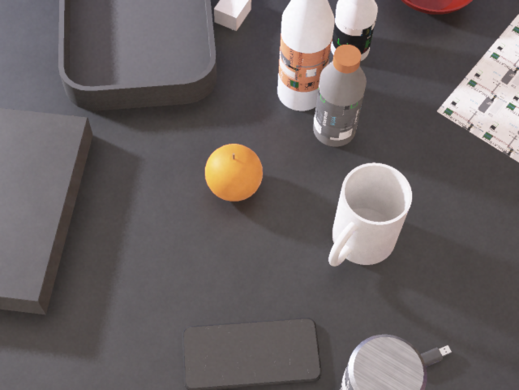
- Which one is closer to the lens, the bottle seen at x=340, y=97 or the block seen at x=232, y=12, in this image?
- The bottle.
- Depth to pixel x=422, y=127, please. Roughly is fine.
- 1017 millimeters.
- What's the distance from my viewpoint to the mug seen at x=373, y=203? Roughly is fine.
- 942 millimeters.
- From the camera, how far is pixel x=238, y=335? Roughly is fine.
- 872 millimeters.
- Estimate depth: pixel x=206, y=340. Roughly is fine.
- 869 millimeters.
